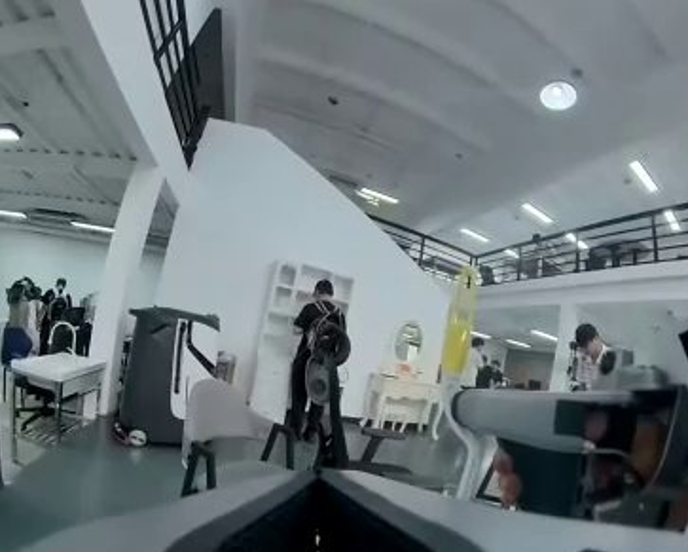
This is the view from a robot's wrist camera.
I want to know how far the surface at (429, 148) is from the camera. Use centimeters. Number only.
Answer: 659.8
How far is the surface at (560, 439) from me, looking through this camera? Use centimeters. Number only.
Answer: 12.0
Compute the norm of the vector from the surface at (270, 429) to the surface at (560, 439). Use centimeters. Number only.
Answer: 136.5
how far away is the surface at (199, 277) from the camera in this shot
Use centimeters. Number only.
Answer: 316.6
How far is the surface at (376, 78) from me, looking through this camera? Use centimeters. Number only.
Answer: 508.1
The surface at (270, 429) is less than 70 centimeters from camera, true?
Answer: no
